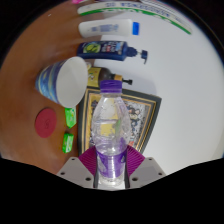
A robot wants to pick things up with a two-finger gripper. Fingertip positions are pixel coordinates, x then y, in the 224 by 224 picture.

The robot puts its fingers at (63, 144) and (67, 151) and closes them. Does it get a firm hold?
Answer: No

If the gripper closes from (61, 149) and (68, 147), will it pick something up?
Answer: Yes

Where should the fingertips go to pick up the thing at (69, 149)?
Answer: [[61, 134], [72, 133]]

